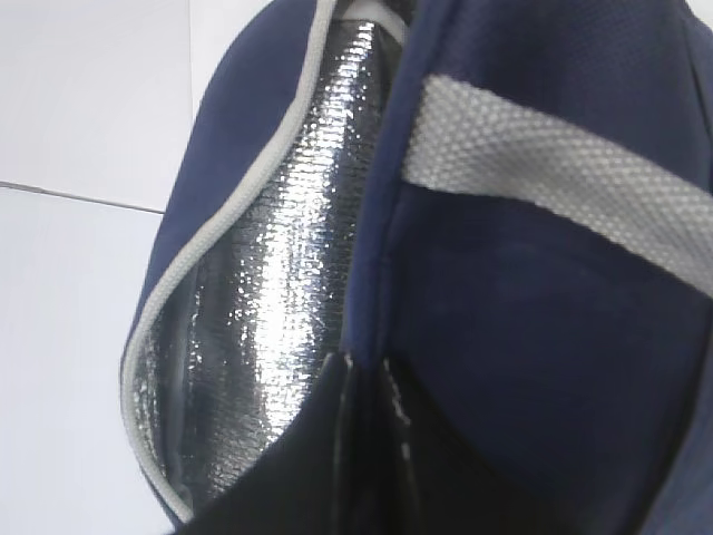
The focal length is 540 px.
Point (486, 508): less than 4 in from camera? Yes.
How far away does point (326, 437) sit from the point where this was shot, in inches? Estimated at 3.3 in.
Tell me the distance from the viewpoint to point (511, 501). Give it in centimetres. 6.8 cm from the camera.
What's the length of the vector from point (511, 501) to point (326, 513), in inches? Roughly 0.9 in in a straight line.
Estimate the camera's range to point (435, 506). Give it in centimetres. About 6.6 cm from the camera.
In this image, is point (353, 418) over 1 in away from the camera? Yes.
